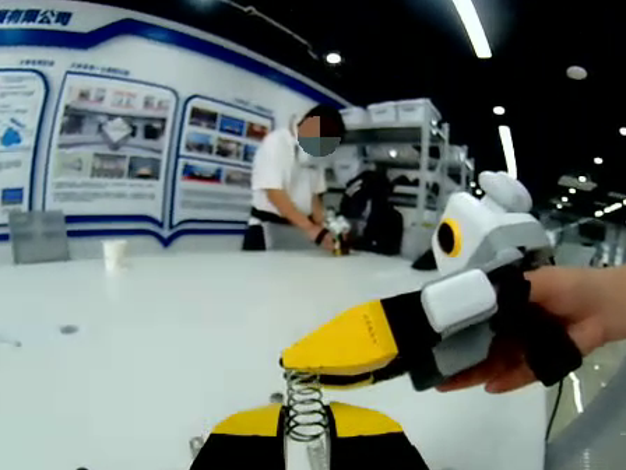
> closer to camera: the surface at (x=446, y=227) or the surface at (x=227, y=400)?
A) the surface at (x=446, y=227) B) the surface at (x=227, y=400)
A
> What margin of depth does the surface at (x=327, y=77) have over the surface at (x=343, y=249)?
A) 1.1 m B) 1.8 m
B
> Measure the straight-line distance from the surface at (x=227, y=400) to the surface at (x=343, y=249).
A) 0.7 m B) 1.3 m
B
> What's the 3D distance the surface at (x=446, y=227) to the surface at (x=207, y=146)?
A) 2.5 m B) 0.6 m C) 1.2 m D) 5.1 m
A
